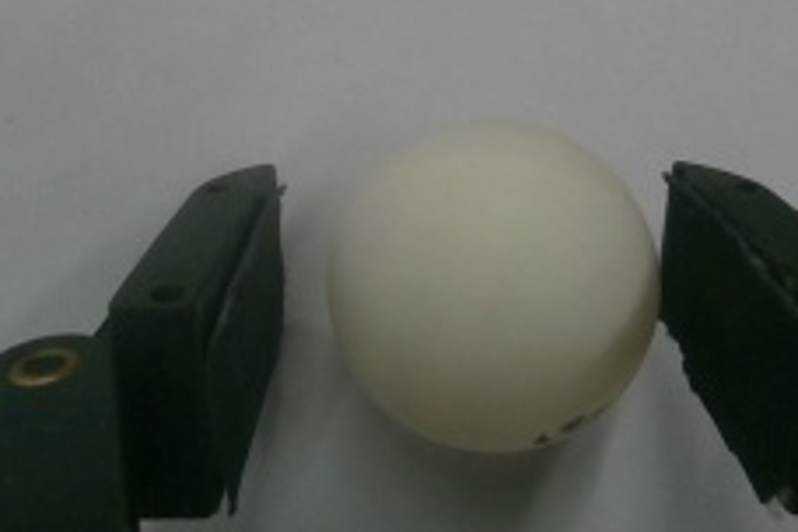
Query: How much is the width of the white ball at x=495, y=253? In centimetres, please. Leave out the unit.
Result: 3.8
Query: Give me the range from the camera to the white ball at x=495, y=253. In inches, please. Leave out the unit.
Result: 3.3
